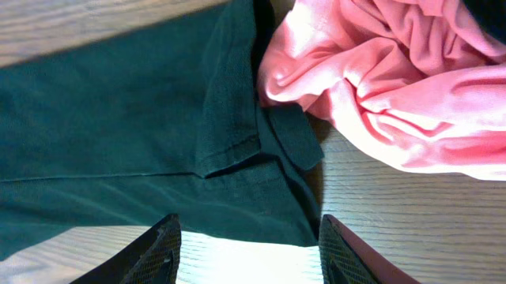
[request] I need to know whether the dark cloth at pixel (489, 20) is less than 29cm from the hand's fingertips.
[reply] Yep.
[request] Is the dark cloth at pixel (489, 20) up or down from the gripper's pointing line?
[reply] Up.
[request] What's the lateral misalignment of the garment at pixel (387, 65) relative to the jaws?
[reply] 7.0cm to the right.
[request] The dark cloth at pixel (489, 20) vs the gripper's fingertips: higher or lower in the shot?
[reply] Higher.
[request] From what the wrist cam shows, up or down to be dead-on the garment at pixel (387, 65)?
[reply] Up.
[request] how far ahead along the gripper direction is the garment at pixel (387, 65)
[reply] ~6.4cm.
